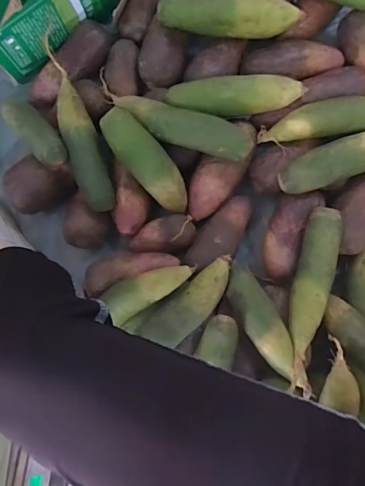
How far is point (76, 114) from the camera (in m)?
0.567
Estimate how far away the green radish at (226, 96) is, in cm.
59.0
